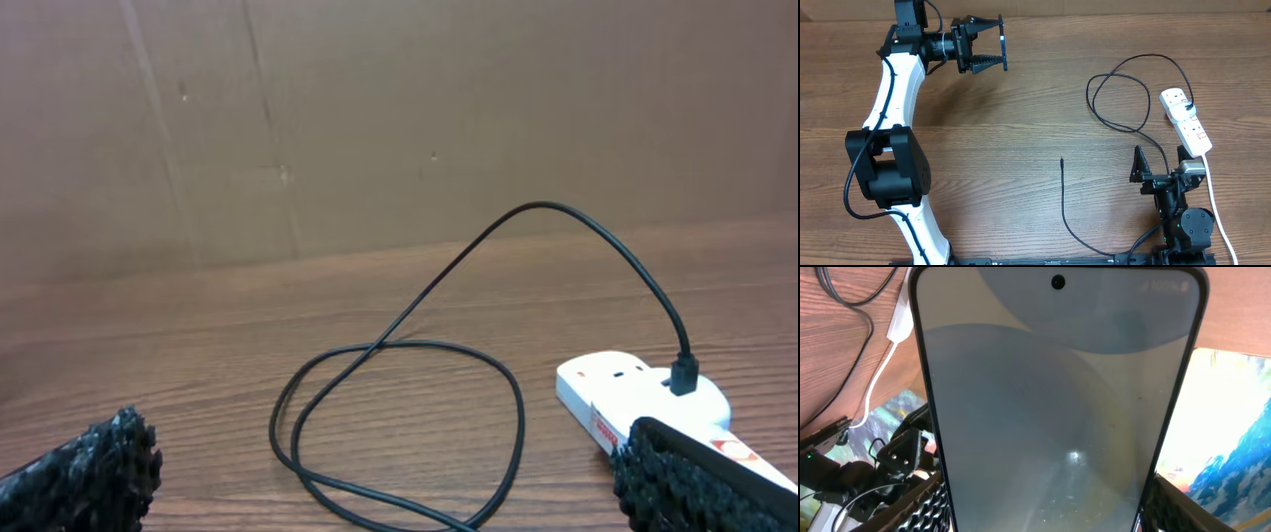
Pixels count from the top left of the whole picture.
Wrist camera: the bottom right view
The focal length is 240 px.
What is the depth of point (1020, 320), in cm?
6.2
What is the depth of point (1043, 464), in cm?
8.1
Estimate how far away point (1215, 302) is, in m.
0.520
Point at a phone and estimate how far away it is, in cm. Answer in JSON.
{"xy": [1058, 399], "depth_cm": 7.0}
